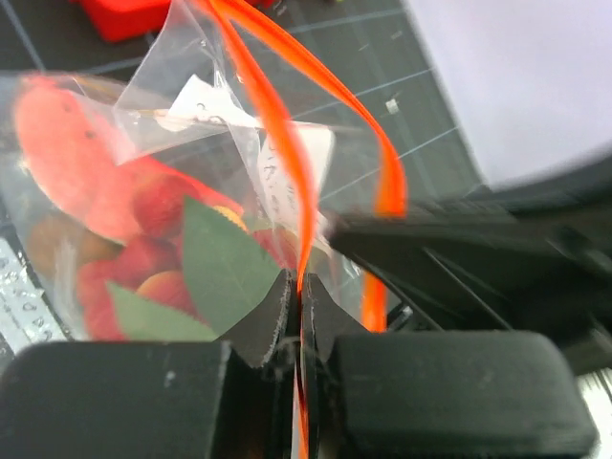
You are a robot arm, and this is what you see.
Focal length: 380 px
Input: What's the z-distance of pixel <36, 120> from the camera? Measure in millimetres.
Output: About 225 millimetres from the camera.
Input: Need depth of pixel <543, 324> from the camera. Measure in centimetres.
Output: About 13.2 centimetres.
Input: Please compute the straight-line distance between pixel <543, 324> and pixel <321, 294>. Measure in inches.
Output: ~3.3 inches
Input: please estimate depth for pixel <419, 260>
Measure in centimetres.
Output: Depth: 14.3 centimetres.
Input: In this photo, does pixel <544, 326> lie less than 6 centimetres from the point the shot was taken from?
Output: No.
